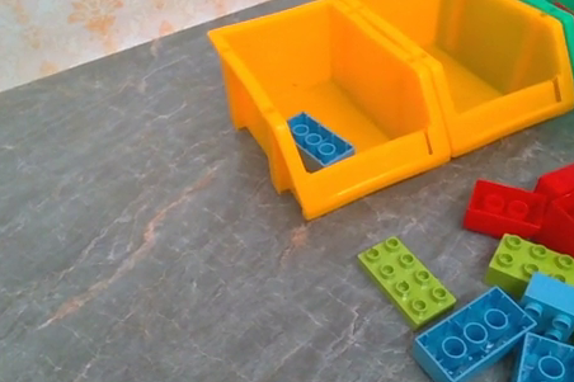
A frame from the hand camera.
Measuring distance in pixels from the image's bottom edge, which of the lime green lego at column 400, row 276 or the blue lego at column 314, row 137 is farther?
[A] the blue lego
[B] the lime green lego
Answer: [A]
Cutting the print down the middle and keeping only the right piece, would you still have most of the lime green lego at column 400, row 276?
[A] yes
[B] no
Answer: [A]
